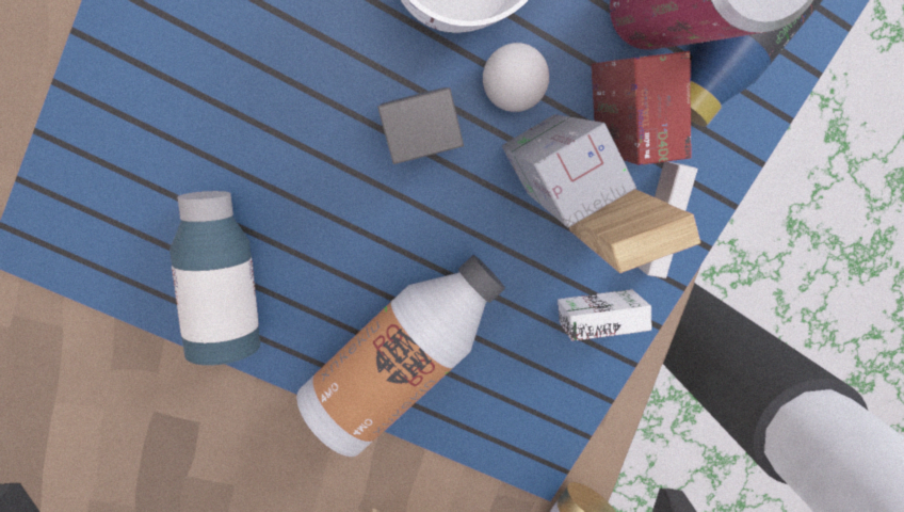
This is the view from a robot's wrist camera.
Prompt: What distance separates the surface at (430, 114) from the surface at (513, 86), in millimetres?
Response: 61 millimetres

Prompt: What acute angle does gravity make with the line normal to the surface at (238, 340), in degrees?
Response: 42 deg

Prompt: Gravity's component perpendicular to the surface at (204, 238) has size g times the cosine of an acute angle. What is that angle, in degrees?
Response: 28 deg

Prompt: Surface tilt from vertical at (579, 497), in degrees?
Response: 0 deg

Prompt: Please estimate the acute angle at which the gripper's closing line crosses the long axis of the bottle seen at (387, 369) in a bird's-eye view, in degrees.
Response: 44 deg

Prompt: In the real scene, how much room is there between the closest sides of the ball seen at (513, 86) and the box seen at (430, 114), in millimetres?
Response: 24 millimetres

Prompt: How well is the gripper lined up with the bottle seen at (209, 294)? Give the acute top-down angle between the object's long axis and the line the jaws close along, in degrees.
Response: 89 deg

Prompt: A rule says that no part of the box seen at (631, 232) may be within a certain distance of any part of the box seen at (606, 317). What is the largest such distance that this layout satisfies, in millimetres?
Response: 48 millimetres

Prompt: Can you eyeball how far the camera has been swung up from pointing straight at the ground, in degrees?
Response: 16 deg

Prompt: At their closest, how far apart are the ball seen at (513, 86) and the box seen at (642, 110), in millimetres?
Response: 32 millimetres

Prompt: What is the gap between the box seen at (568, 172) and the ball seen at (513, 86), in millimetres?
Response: 14 millimetres

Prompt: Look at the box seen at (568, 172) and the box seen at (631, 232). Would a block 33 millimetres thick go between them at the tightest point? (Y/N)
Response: N

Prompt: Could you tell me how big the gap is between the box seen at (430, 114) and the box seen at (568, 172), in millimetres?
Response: 32 millimetres

